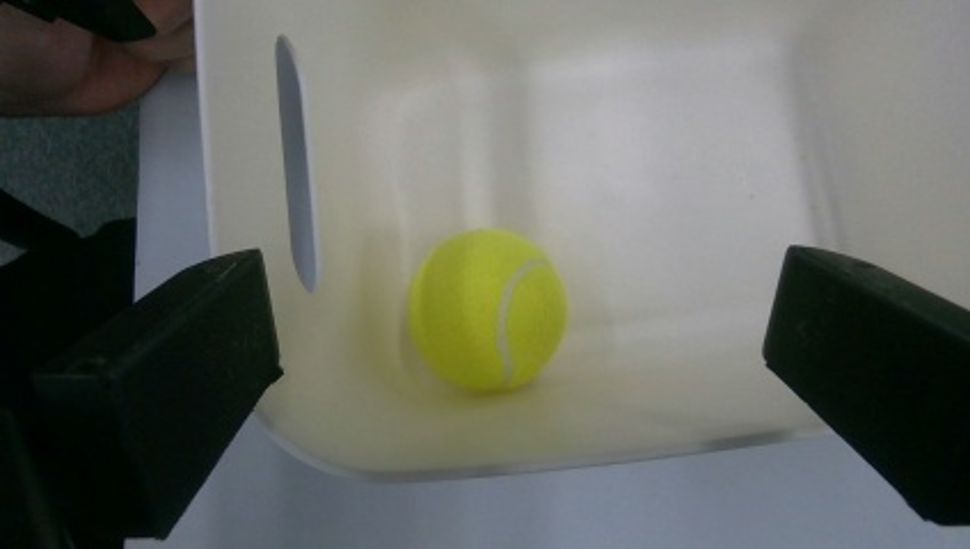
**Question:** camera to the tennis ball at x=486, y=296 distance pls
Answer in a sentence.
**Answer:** Seen from the camera, the tennis ball at x=486, y=296 lies at a depth of 8.4 in.

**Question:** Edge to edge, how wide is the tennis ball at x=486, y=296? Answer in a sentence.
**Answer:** Edge to edge, the tennis ball at x=486, y=296 spans 2.8 in.

